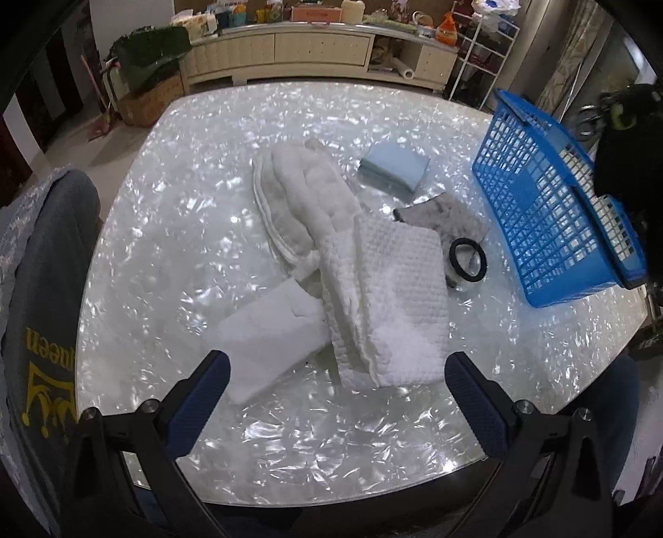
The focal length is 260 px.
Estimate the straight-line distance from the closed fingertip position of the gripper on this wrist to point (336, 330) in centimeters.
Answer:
3.6

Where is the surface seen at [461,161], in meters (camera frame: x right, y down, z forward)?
(0.181, -0.167, 0.304)

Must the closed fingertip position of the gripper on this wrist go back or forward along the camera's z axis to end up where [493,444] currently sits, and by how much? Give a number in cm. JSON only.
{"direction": "back", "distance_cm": 7.4}

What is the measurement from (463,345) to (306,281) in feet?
0.474

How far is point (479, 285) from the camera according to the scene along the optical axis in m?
0.221

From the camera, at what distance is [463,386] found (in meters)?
0.085

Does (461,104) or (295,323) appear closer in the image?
(295,323)

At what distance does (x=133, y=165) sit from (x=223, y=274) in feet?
0.806

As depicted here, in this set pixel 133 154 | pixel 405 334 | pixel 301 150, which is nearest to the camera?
pixel 405 334

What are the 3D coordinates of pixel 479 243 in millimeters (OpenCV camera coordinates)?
(150, -35, 233)

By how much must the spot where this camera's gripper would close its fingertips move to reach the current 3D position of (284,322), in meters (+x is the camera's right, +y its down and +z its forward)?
(-0.034, -0.005, 0.035)

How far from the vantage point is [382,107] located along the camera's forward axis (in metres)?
0.343

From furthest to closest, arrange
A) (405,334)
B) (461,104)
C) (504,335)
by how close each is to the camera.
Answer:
1. (461,104)
2. (504,335)
3. (405,334)

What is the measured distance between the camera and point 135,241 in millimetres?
199

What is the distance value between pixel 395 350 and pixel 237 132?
0.317m

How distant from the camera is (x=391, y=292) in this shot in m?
0.163

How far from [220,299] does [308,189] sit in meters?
0.119

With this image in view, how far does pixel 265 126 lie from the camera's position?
0.287m

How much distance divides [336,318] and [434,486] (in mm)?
162

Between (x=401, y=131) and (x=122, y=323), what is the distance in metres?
0.409

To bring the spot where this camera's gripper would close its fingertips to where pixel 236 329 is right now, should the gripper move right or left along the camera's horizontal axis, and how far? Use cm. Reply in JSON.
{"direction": "left", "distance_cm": 6.7}

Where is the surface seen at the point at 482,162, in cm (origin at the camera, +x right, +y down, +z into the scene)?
(19.1, -15.0, 26.7)

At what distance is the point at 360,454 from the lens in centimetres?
15.2

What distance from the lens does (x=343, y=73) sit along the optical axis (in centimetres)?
115.0

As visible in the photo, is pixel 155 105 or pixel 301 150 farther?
pixel 155 105

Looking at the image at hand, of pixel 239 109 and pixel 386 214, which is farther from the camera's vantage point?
pixel 239 109

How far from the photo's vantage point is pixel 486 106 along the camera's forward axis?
4.377ft
